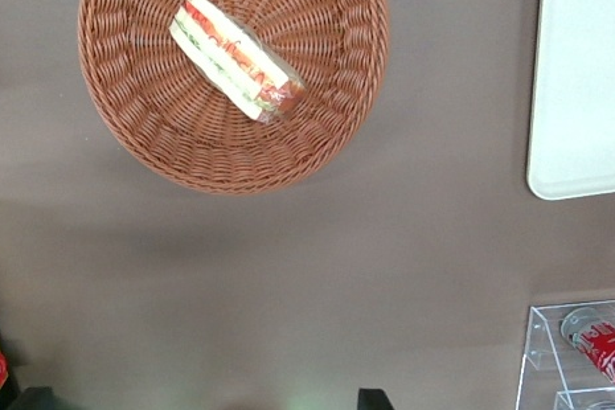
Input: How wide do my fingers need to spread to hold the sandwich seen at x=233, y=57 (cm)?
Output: 5.2 centimeters
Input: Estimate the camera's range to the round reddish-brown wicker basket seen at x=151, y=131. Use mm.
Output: 540 millimeters
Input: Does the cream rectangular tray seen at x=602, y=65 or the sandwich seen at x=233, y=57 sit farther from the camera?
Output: The cream rectangular tray
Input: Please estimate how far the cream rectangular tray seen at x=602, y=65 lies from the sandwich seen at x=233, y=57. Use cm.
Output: 40.4 centimeters
